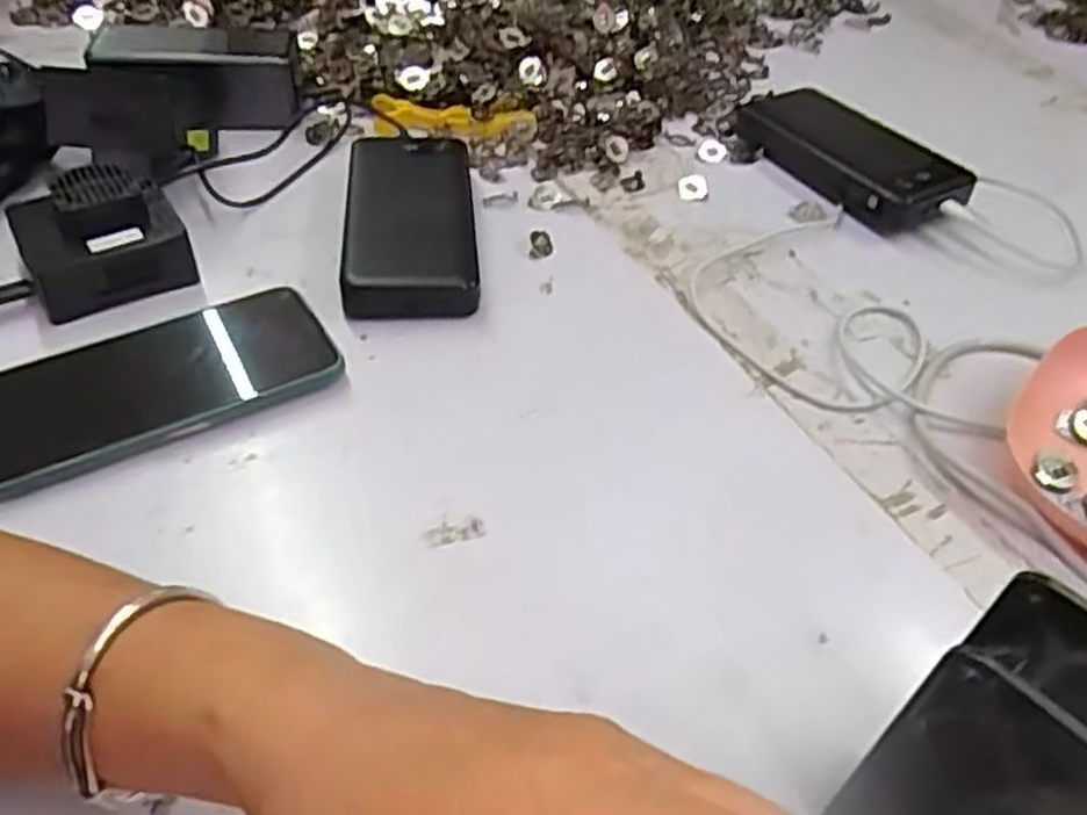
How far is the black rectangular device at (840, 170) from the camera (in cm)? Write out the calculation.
Edge pixels: (738, 108), (938, 213)
Physical size ≈ 15.4 cm
Size in the image = √((938 − 738)² + (213 − 108)²) = 226 px
Focal length ≈ 870 px
Depth = focal length × physical size ÷ size in the image = 870 × 15.4 ÷ 226 = 59.3 cm
